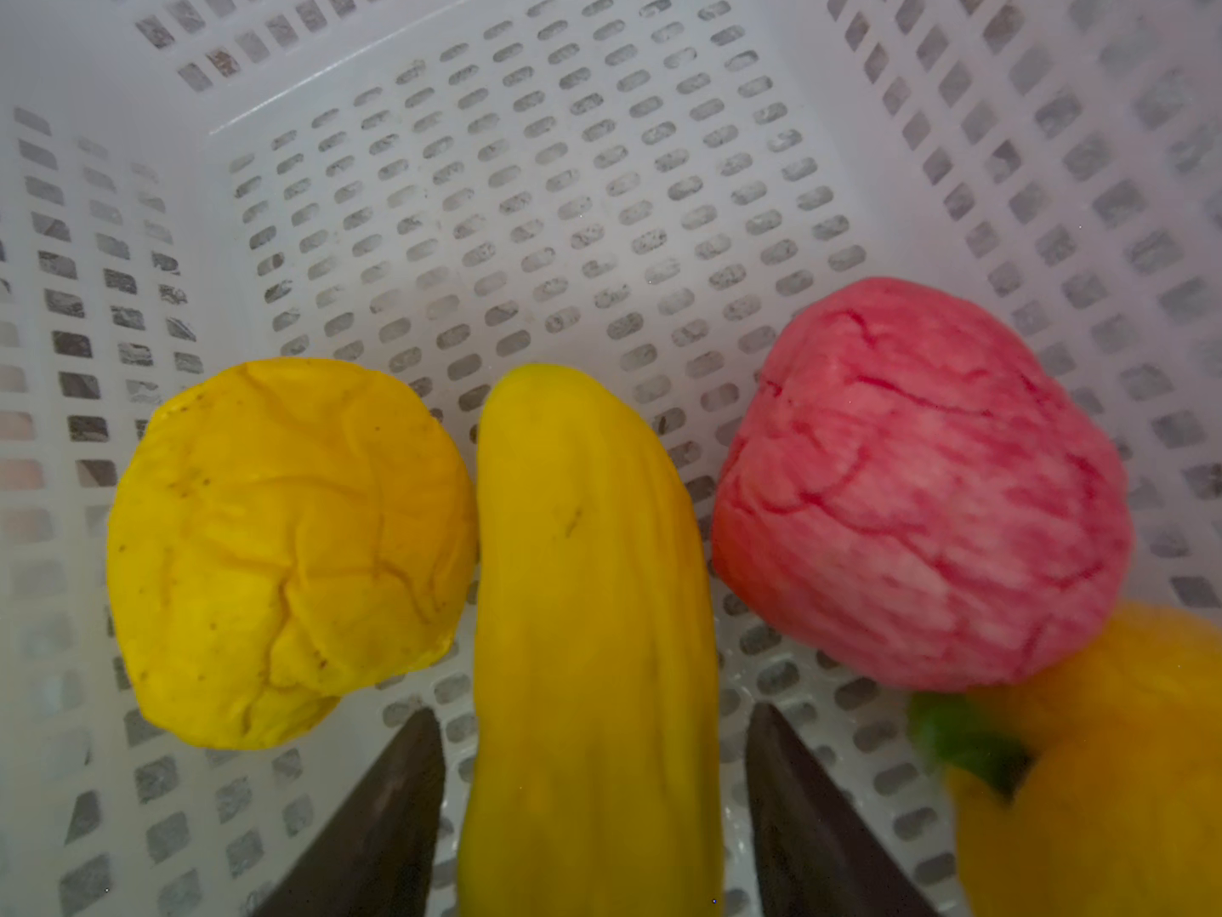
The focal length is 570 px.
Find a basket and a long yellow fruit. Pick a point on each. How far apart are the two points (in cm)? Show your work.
Basket: at (565, 135), depth ≈ 17.9 cm
Long yellow fruit: at (590, 620), depth ≈ 9.1 cm
Offset across the image ≈ 11.2 cm
Depth offset = 17.9 − 9.1 = 8.8 cm
Total distance = √(offset across the image² + depth offset²) = √(11.2² + 8.8²) = 14.2 cm
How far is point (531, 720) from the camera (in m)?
0.087
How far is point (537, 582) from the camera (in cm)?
9.4
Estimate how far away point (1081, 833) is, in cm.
8.5
